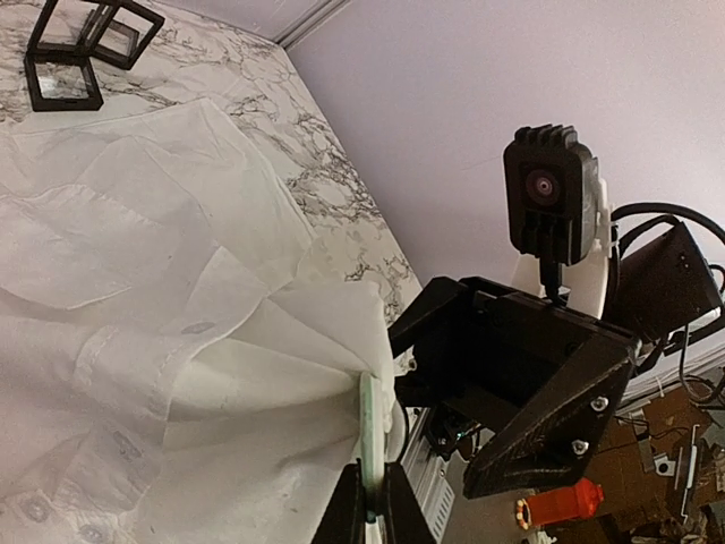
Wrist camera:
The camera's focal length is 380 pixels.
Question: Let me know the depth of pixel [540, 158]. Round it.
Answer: 0.13 m.

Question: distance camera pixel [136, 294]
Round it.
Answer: 0.24 m.

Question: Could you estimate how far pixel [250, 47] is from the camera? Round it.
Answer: 0.57 m.

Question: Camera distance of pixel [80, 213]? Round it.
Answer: 0.22 m.

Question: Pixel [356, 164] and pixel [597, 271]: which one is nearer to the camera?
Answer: Pixel [597, 271].

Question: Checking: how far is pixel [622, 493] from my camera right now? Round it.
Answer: 1.86 m.

